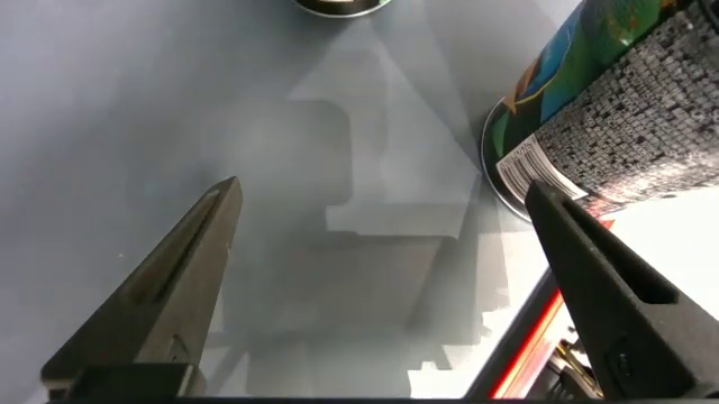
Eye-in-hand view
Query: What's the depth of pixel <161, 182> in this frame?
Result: Pixel <161, 182> sits about 6.4 inches away.
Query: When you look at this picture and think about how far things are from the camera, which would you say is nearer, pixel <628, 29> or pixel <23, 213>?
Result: It's pixel <628, 29>.
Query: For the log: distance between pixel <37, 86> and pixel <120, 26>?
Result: I get 1.9 inches.
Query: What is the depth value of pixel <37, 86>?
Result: I'd estimate 6.8 inches.
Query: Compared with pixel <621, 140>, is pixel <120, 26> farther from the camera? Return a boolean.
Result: True
